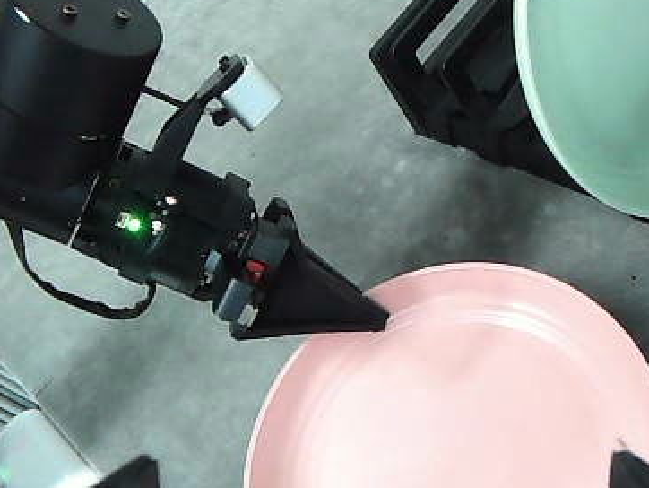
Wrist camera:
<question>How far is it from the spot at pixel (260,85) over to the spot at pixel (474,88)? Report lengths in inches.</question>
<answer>7.1 inches</answer>
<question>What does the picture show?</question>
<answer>A black robot arm has its gripper at the rim of a pink plate on a grey surface, with a pale green dish and a black rack nearby.</answer>
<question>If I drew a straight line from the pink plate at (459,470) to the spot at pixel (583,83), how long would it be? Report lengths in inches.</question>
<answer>7.9 inches</answer>
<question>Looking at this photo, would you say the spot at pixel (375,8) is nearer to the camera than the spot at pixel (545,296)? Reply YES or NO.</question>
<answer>NO</answer>
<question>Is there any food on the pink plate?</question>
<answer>No, the pink plate looks empty.</answer>
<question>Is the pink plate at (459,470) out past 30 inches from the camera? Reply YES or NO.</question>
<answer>NO</answer>
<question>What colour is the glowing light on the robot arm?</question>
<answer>The glowing light is green.</answer>
